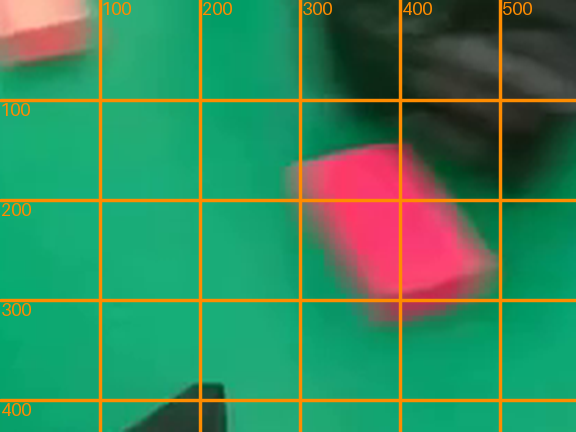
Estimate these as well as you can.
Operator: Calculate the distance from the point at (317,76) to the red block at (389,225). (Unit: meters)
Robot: Approximately 0.093 m.
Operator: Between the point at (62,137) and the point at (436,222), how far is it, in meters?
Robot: Estimated: 0.138 m.
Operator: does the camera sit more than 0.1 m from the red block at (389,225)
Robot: yes
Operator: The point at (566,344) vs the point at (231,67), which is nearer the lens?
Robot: Going with the point at (566,344).
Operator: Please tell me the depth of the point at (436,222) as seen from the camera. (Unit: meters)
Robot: It's roughly 0.271 m from the lens.
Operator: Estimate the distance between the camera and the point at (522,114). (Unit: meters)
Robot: It's roughly 0.265 m from the lens.
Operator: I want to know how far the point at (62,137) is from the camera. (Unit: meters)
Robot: That's 0.322 m.
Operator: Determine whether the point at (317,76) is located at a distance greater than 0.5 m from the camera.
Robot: no
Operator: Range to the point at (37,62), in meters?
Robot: 0.353 m, roughly.
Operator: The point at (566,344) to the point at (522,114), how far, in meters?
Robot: Just about 0.069 m.
